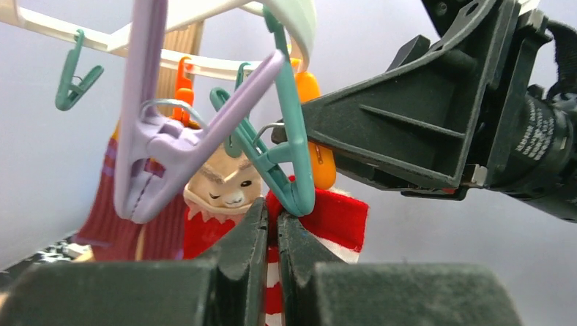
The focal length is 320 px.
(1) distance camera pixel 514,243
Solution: 22.8 inches
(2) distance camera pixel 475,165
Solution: 5.7 inches
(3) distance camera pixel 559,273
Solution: 22.6 inches
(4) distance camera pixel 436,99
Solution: 6.2 inches
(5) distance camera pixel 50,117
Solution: 20.7 inches
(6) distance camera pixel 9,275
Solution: 19.9 inches
